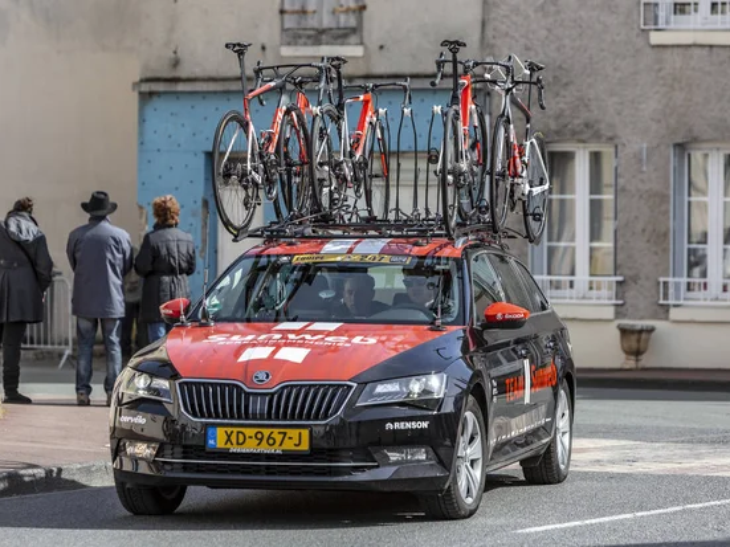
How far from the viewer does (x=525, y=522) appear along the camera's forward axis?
1004 centimetres

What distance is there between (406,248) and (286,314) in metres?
0.84

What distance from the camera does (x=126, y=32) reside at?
2786 centimetres

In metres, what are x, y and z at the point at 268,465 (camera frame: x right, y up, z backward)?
(-0.48, -0.95, -9.46)

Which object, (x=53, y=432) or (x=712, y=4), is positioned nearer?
(x=53, y=432)

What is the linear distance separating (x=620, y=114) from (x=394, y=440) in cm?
1632

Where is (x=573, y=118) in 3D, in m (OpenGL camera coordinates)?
(2.76, 2.05, -25.25)

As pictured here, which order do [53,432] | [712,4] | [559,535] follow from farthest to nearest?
1. [712,4]
2. [53,432]
3. [559,535]

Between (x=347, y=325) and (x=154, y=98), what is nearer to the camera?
(x=347, y=325)

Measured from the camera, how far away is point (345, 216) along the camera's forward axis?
12.9 m

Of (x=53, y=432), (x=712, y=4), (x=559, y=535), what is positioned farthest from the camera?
(x=712, y=4)

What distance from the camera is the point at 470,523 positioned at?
9878mm

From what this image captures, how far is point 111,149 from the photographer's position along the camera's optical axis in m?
27.9

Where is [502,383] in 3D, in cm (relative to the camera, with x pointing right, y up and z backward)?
(77, -61, -1060)

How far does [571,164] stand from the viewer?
25452mm

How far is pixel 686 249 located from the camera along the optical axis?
25.3m

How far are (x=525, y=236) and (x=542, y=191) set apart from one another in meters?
1.76

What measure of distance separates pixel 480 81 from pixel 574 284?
467 inches

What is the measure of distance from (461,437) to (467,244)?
67.7 inches

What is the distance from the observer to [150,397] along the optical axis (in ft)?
32.0

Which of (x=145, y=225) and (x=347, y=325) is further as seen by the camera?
(x=145, y=225)

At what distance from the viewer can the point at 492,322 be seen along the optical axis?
414 inches

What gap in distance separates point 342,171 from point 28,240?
4.91 meters
